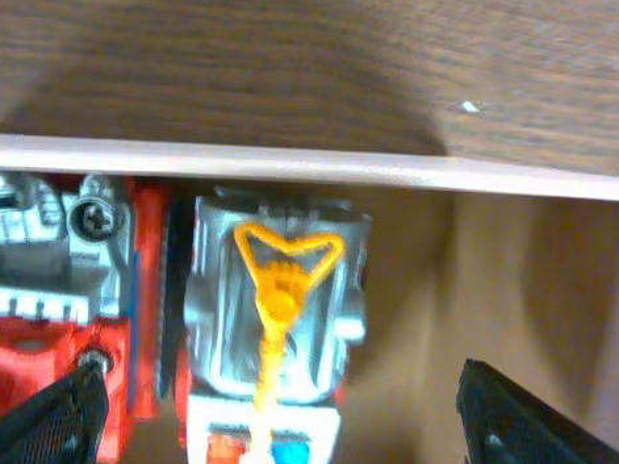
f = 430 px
- measured depth of the spot at <7, 104>: 6 inches.
- farther from viewpoint the spot at <187, 121> vs the spot at <511, 364>: The spot at <511, 364>.
- depth at the spot at <37, 442>: 2 inches.
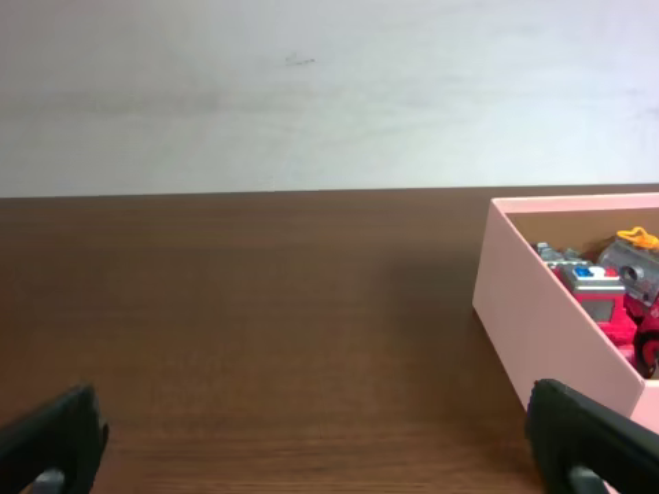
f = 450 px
- measured depth of the spot at <309, 50>: 21 inches.
- farther from viewpoint the spot at <348, 218> vs the spot at <168, 302>: The spot at <348, 218>.
- depth at the spot at <24, 361>: 14 inches.
